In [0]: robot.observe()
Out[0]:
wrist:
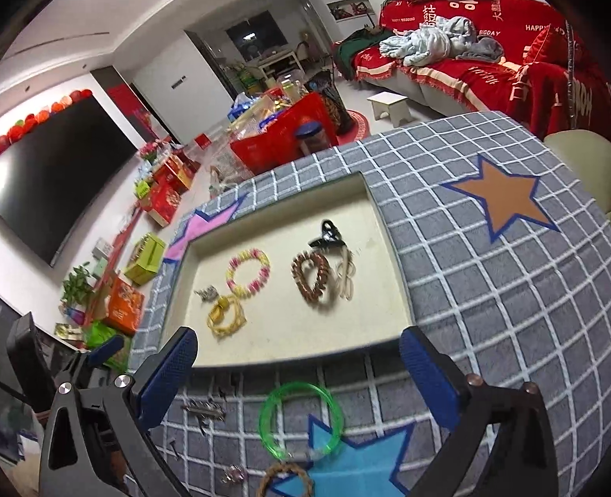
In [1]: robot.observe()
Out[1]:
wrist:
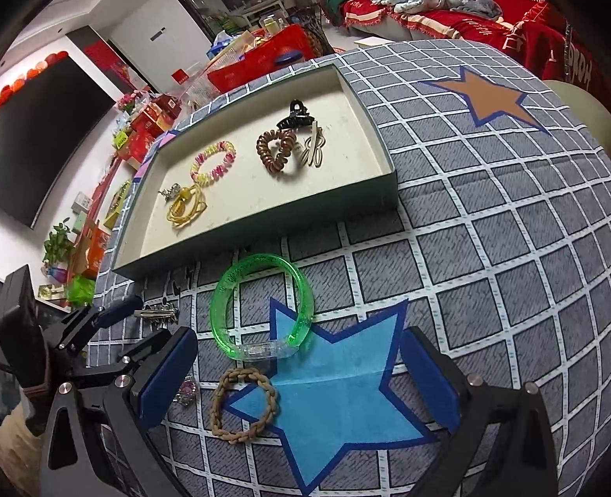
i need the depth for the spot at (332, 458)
100 mm
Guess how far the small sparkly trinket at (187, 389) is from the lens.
144 mm
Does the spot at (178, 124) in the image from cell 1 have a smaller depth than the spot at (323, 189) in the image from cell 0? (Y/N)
N
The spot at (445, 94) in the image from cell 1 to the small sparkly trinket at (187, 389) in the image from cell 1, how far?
380 mm
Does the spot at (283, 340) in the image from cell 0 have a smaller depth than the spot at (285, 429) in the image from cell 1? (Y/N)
N
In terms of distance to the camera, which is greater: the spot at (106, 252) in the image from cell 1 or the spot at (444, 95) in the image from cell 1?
the spot at (106, 252) in the image from cell 1
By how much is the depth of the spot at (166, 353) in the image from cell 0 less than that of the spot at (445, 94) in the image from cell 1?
117 mm
